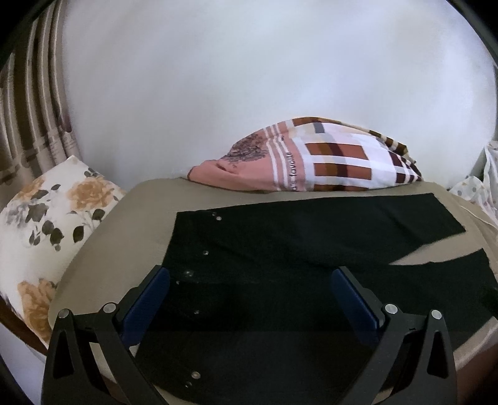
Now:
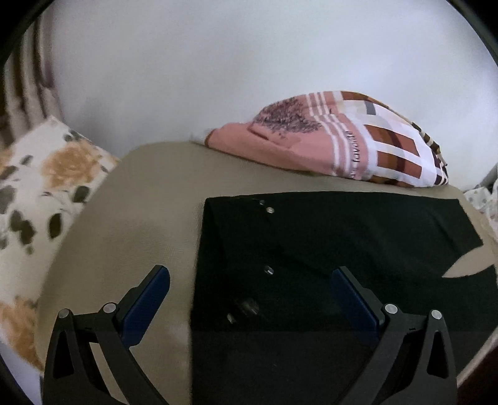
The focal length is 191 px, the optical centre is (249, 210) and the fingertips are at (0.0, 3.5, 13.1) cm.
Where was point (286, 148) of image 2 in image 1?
[236, 174]
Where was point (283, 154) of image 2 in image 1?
[234, 180]
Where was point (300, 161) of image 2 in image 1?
[248, 183]
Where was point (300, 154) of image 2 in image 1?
[246, 177]
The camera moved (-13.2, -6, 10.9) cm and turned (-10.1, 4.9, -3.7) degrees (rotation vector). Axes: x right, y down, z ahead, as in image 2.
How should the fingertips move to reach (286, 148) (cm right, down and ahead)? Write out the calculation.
In image 1: (236, 174)
Lens distortion: small
Without the rotation = (236, 174) rotated by (10.1, -4.9, 3.7) degrees = (222, 136)
Disparity in x = 222 − 286 = -64 px
Pixels from centre = 222 − 249 = -27 px
Depth = (focal length × move right − pixels from centre × move ahead) / disparity = (191 × (-13.2) − (-27) × 10.9) / (-64) = (-2521.2 − (-294.3)) / (-64) = -2226.9 / (-64) = 34.8 cm
Right of the camera ≈ 7.2 cm
Down from the camera ≈ -11.8 cm
From the fingertips = (right, down, depth) − fingertips = (7.2, -11.8, 34.8) − (0.0, 3.5, 13.1) = (7.2, -15.3, 21.7) cm
Between the fingers? no
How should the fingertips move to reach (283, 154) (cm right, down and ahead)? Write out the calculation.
In image 1: (234, 180)
Lens distortion: small
Without the rotation = (234, 180) rotated by (10.1, -4.9, 3.7) degrees = (220, 142)
Disparity in x = 220 − 283 = -63 px
Pixels from centre = 220 − 249 = -29 px
Depth = (focal length × move right − pixels from centre × move ahead) / disparity = (191 × (-13.2) − (-29) × 10.9) / (-63) = (-2521.2 − (-316.1)) / (-63) = -2205.1 / (-63) = 35.0 cm
Right of the camera ≈ 6.4 cm
Down from the camera ≈ -10.5 cm
From the fingertips = (right, down, depth) − fingertips = (6.4, -10.5, 35.0) − (0.0, 3.5, 13.1) = (6.4, -14.0, 21.9) cm
Between the fingers? no
